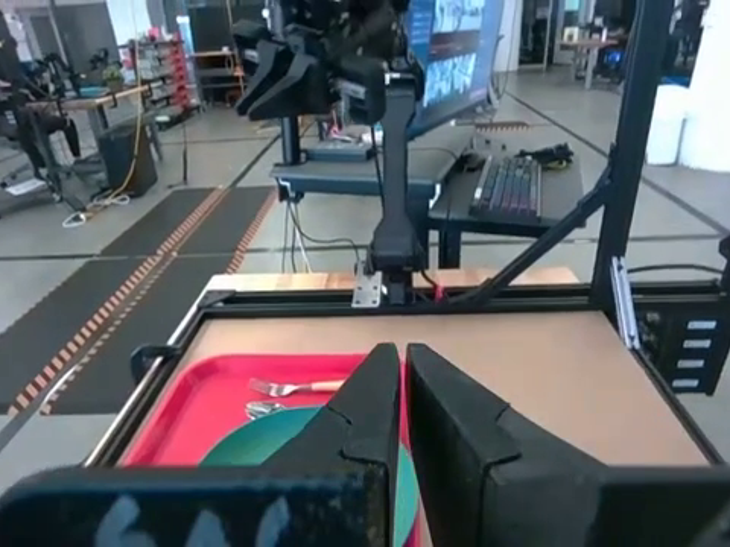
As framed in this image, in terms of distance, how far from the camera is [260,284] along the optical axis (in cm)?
104.7

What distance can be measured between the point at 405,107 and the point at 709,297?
2.041 feet

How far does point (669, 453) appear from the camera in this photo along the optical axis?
58.8 centimetres

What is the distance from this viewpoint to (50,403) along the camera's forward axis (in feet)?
7.242

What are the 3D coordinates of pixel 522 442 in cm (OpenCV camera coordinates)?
(2.0, 2.2, 6.4)

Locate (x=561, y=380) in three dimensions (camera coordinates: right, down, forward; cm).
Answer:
(28.7, 15.7, 72.0)

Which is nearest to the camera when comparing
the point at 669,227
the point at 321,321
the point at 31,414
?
the point at 321,321

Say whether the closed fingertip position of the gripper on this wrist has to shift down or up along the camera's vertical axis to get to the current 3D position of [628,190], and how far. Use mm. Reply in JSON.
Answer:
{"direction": "up", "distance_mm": 151}

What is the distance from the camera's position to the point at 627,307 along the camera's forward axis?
2.628 ft

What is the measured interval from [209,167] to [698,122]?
464.8cm

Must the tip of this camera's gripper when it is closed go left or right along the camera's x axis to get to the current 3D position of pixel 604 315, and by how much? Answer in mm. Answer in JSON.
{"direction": "right", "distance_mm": 408}

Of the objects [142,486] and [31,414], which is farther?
[31,414]

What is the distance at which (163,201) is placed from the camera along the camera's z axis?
4723 millimetres

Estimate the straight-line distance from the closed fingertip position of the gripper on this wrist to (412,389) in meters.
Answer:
0.019

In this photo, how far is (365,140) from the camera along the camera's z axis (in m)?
1.411

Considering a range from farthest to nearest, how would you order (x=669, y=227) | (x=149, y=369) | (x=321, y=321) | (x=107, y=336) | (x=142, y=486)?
(x=669, y=227) > (x=107, y=336) > (x=321, y=321) > (x=149, y=369) > (x=142, y=486)

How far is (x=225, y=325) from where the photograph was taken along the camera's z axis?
0.928m

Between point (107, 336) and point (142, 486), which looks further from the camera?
point (107, 336)

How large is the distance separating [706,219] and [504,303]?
296.0 cm

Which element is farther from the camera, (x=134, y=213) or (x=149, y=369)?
(x=134, y=213)

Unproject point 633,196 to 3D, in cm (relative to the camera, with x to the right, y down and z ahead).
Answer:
(42.5, -12.2, 78.5)

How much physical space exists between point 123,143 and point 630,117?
5.255 metres

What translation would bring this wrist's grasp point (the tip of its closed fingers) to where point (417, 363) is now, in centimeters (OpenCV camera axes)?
(0.1, -0.3, -1.6)

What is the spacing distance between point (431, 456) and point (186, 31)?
686.1cm

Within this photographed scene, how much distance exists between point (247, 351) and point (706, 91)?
4.100 metres

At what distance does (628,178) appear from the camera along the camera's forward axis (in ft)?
2.539

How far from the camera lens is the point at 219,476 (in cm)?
3.5
